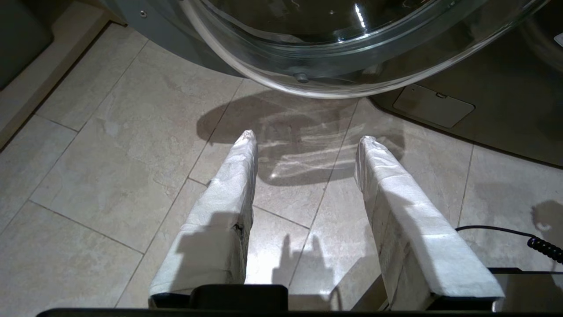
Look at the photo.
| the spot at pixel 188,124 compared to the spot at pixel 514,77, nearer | The spot at pixel 514,77. |
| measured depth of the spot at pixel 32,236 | 72.1cm. |
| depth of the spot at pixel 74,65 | 89.3cm. |
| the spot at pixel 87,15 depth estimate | 90.7cm. |
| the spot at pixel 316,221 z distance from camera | 72.2cm. |
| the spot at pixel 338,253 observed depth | 69.4cm. |
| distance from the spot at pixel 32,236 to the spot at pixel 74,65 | 50.9cm. |
